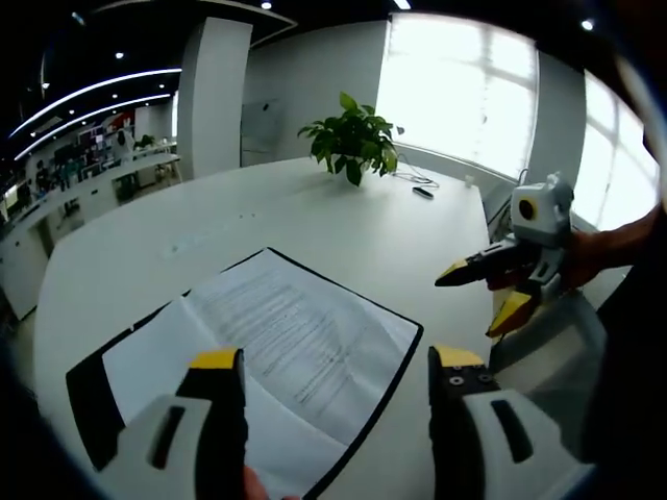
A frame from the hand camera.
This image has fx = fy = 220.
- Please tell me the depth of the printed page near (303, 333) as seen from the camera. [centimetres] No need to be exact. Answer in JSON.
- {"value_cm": 26}
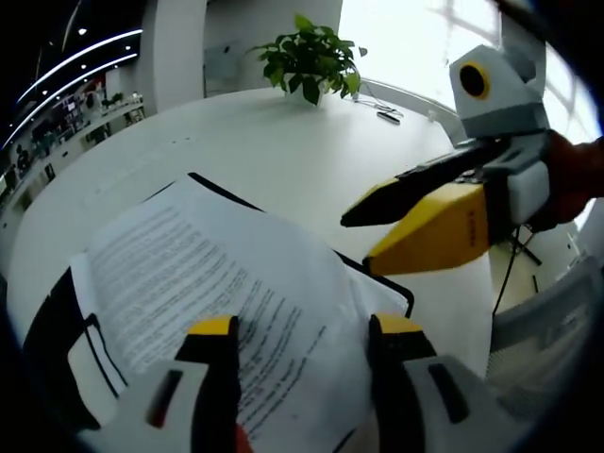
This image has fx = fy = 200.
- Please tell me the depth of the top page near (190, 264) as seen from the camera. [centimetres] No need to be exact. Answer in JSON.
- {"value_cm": 14}
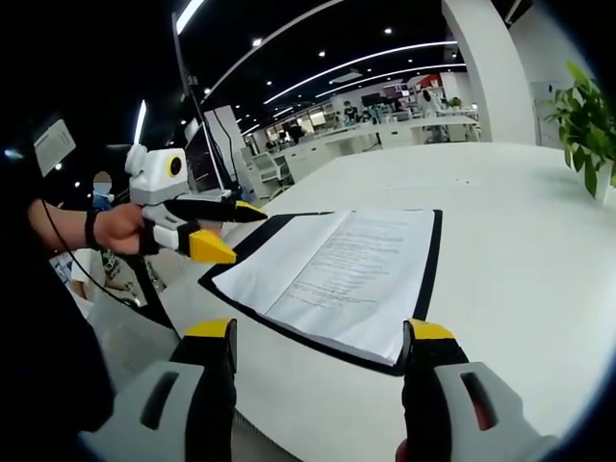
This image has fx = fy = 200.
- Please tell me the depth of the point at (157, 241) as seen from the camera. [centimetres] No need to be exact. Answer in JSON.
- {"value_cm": 17}
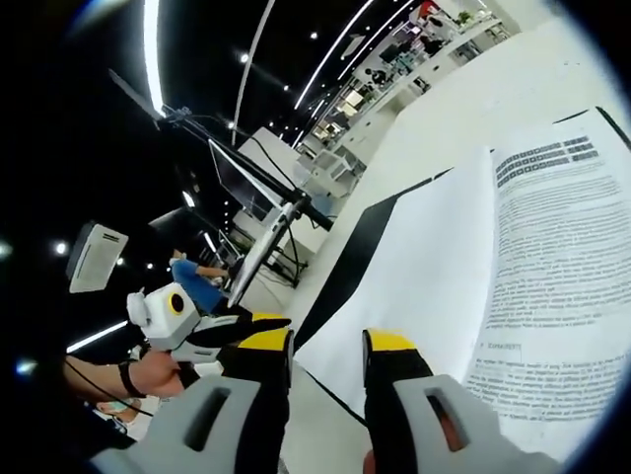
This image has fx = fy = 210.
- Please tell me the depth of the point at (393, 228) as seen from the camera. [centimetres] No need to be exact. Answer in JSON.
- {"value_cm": 29}
